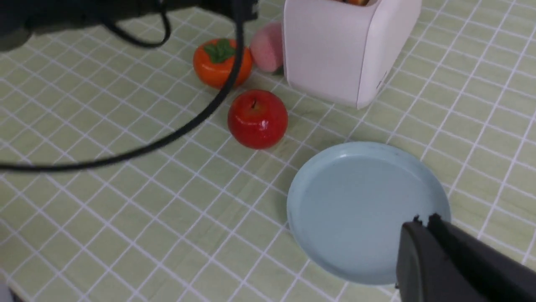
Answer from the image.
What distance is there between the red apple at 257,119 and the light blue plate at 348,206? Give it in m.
0.158 m
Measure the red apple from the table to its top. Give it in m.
0.074 m
